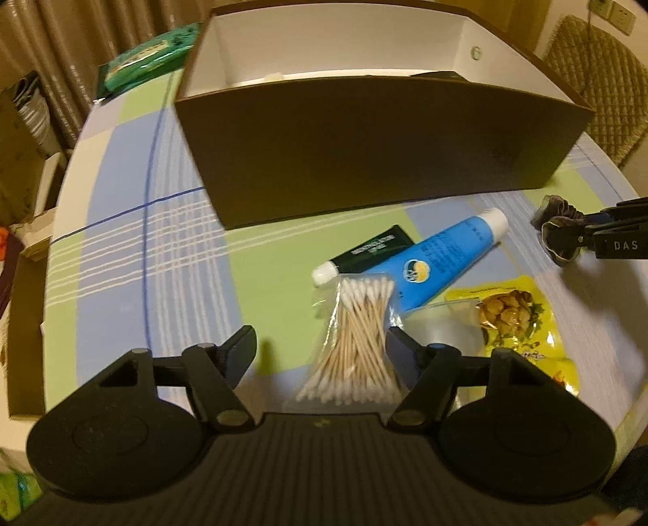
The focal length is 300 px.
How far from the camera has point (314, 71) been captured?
334mm

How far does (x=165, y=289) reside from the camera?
0.643 feet

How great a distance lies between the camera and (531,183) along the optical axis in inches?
9.61

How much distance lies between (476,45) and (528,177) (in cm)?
20.8

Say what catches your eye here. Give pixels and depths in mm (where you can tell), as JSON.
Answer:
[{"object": "green packet", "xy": [150, 66], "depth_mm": 333}, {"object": "blue tube", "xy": [437, 258], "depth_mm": 195}, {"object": "brown open box", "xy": [365, 142], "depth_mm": 171}, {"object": "yellow snack packet", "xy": [514, 319], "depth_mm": 169}, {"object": "dark green tube", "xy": [365, 253], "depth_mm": 202}, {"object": "quilted chair", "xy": [599, 80]}]

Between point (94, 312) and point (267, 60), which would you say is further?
point (267, 60)

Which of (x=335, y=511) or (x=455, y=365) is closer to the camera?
(x=335, y=511)

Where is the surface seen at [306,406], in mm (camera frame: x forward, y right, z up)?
(148, -8, -78)

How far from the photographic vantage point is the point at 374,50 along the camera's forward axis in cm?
31.8

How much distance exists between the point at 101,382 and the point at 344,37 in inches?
15.60

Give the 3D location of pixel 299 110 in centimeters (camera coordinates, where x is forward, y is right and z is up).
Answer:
(14.3, -1.2, 7.7)

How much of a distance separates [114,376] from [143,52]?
1.585 feet

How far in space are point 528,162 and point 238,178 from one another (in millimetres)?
240

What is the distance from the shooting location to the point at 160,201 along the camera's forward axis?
0.772 ft

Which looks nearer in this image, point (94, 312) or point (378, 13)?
point (94, 312)

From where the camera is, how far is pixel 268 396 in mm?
164

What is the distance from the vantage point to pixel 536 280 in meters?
0.204

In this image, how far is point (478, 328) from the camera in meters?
0.161
